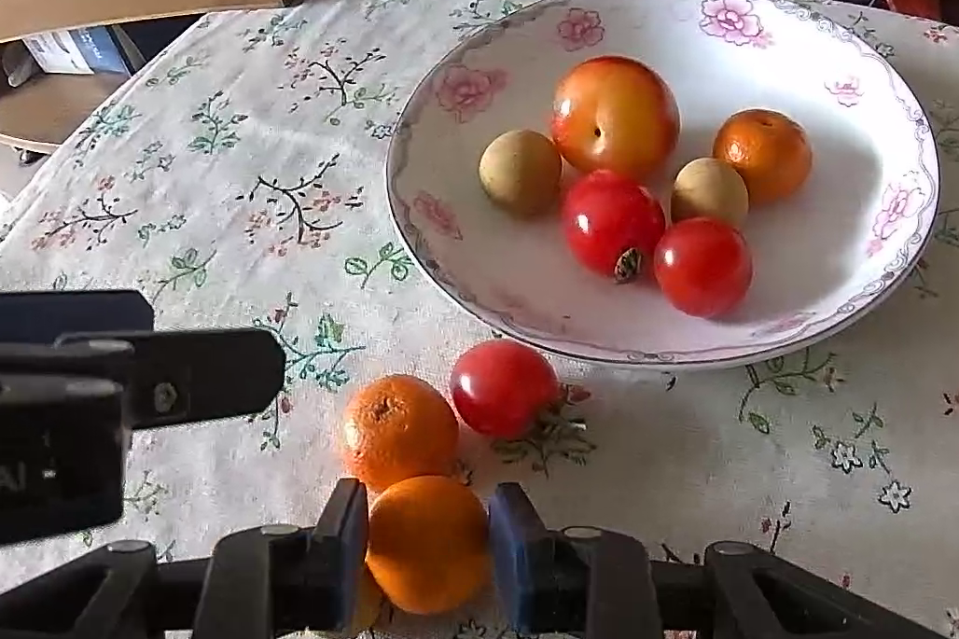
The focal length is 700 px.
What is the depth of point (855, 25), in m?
0.251
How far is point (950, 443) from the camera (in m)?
0.153
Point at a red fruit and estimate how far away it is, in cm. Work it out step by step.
Pixel: (612, 217)
Edges: (585, 266), (632, 181)
Span in the image = sqrt((632 - 585)^2 + (266 - 181)^2) = 97 px
Physical span ≈ 2.9 cm
Distance from the camera = focal length * physical span / span in the image = 700 * 2.9 / 97 = 20.9 cm
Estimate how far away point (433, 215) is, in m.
0.224
